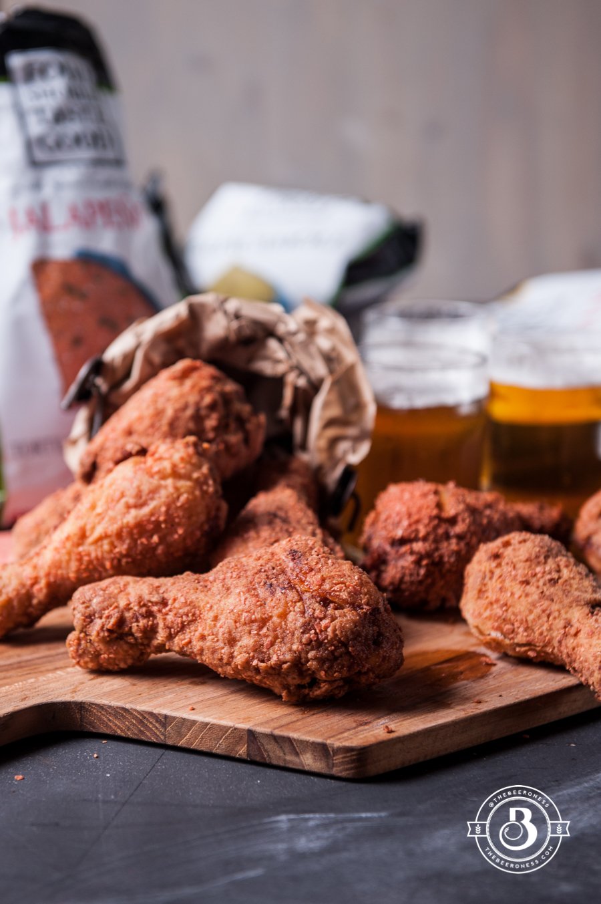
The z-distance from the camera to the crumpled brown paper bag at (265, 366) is 74.0 centimeters.
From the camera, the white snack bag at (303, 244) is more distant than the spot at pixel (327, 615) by 36.5 centimeters.
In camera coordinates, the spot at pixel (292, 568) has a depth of 58.9 centimeters.
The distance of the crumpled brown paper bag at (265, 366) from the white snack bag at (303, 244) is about 21.6 centimeters.
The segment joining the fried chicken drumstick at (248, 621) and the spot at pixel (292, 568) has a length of 2.8 centimeters.
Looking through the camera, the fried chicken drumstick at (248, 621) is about 57.8 centimeters away.
